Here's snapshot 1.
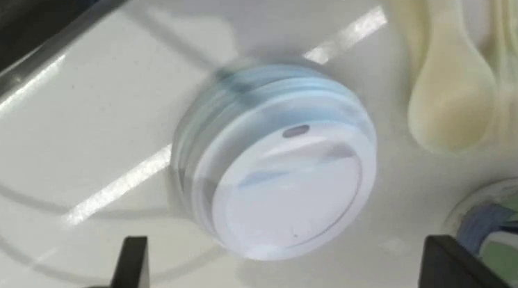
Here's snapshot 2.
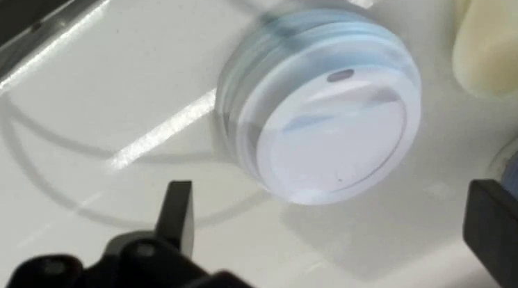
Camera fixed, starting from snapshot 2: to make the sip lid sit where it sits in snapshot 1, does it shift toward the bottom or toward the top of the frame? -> toward the bottom
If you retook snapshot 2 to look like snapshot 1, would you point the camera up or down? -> up
